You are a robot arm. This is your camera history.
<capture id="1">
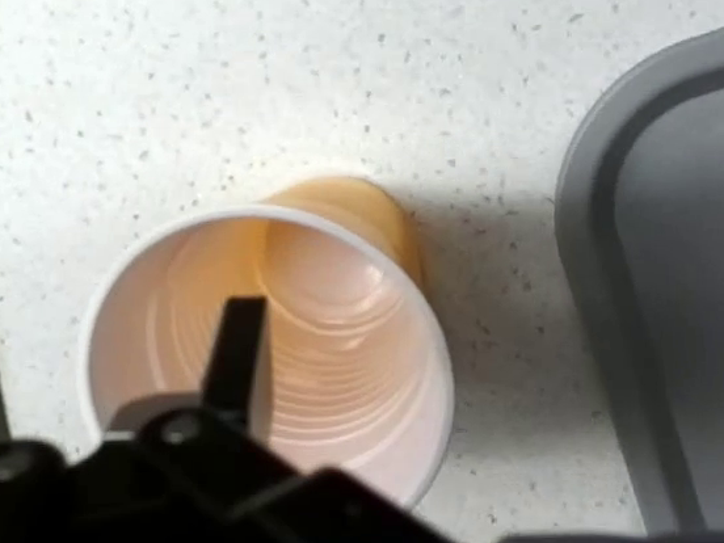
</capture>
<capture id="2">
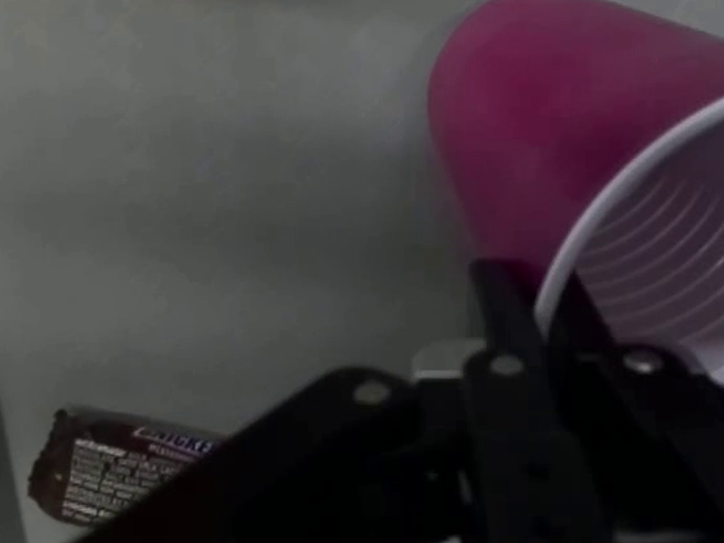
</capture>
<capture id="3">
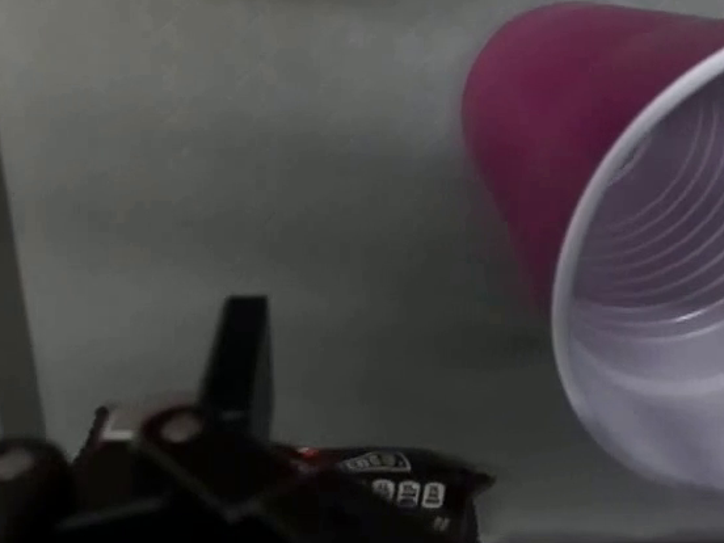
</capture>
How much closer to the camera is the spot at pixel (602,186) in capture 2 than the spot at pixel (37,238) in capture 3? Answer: 11.9 centimetres.
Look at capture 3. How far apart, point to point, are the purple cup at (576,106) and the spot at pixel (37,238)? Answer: 15.9 centimetres.
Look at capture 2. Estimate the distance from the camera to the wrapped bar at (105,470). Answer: 27.2 centimetres.
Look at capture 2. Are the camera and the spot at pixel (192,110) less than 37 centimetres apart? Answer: Yes.
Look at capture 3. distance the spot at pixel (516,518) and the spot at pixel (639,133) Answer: 21.6 centimetres.
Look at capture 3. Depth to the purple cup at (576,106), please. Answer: 17.6 centimetres.
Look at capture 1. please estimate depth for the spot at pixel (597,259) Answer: 31.6 centimetres.
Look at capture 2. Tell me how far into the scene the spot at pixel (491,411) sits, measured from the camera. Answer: 11.2 centimetres.
